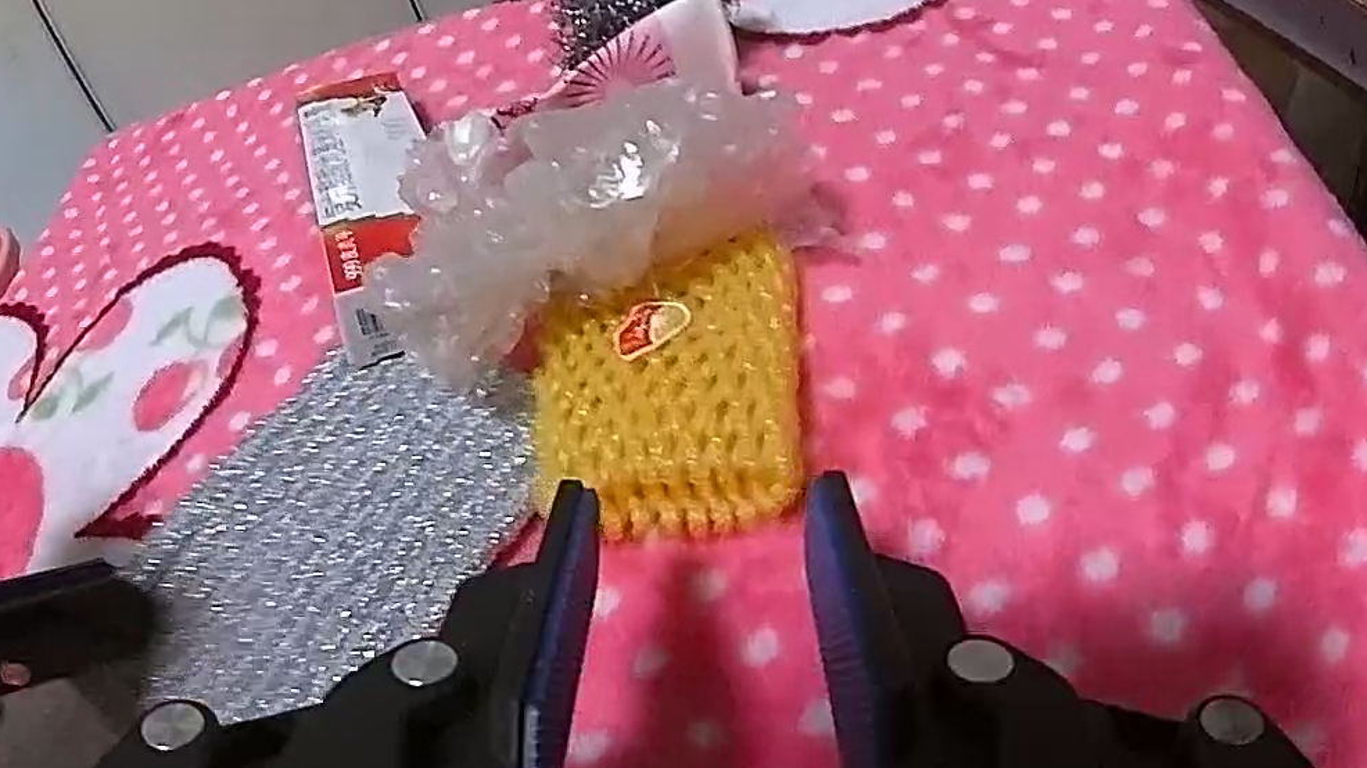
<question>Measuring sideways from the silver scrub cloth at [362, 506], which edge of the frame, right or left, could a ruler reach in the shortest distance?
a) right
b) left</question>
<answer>b) left</answer>
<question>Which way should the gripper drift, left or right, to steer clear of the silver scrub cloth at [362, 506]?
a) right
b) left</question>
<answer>a) right</answer>
